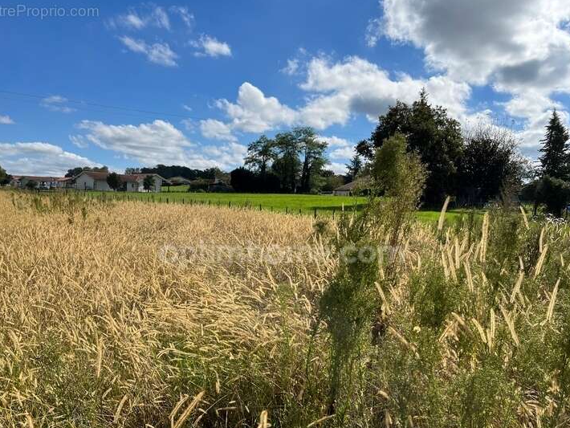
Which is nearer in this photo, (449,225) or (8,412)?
(8,412)

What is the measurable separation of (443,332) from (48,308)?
2.57 m

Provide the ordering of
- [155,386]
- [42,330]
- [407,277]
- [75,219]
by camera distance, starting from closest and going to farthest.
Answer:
[155,386] < [42,330] < [407,277] < [75,219]

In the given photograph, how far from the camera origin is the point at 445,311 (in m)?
1.62

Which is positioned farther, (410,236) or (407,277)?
(410,236)

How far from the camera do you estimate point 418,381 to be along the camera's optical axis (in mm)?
1433

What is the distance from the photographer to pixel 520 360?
4.68 feet

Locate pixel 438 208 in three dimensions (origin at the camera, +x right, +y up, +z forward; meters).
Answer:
(10.48, 0.37, 25.40)

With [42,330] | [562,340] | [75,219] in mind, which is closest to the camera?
[562,340]

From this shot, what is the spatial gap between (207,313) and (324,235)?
8.54 feet

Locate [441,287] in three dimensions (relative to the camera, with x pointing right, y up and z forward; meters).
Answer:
(0.70, -0.32, 1.64)

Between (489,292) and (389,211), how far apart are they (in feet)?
4.12

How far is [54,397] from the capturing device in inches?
72.9

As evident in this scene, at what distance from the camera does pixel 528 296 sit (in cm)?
255

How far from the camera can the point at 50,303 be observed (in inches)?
107

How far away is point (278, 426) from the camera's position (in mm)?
1810

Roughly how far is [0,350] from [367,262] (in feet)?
7.23

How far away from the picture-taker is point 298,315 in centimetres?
256

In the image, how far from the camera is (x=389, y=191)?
326 centimetres

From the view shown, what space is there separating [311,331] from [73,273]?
2.47m

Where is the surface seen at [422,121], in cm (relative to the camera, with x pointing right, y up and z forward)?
(919, 615, 2502)

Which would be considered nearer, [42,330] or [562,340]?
[562,340]

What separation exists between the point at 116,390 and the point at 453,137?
28.4 m
